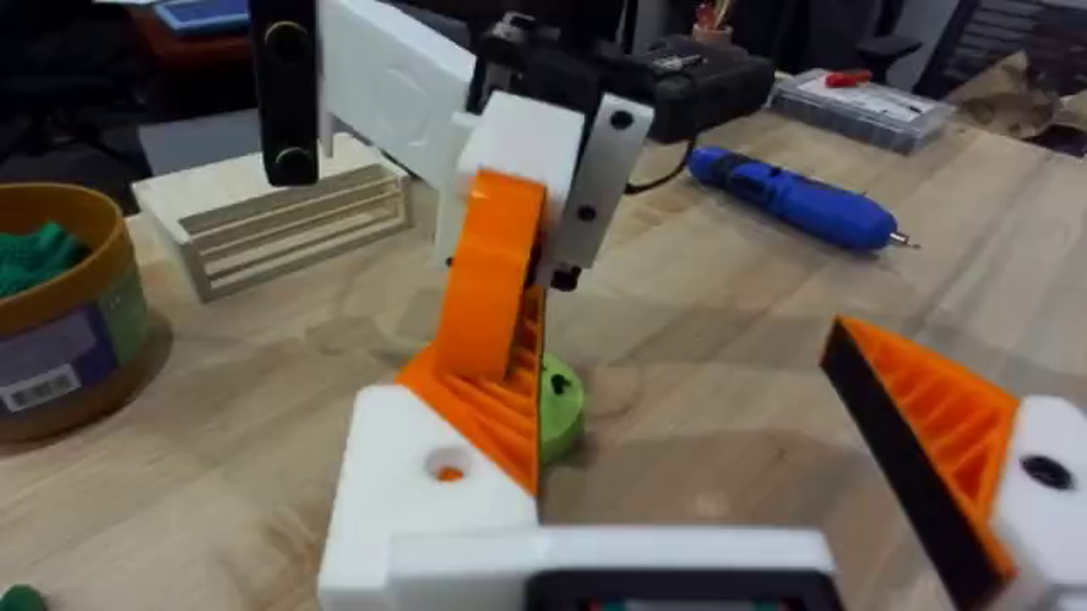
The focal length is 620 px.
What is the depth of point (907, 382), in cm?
14.3
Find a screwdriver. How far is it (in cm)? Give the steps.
Pixel: (833, 213)
Opposite edges: (688, 166), (909, 239)
Size in the image = sqrt((909 - 688)**2 + (239 - 166)**2) = 233 px
Real size ~ 21.6 cm
Depth = focal length * real size / size in the image = 620 * 21.6 / 233 = 57.5 cm
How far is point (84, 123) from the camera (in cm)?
225.7
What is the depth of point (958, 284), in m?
0.528
